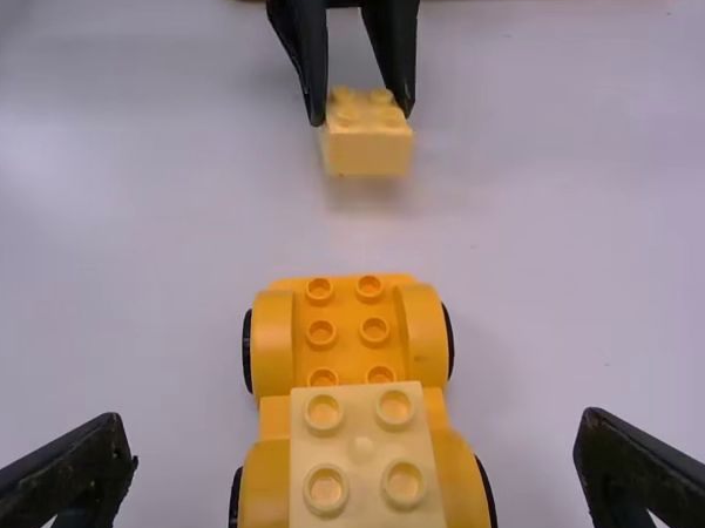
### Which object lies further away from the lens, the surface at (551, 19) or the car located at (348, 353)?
The surface at (551, 19).

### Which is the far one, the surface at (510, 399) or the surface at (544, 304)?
The surface at (544, 304).

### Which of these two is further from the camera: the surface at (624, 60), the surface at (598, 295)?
The surface at (624, 60).

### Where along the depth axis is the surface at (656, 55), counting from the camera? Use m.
About 0.304 m.

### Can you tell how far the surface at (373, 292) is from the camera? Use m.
About 0.151 m.

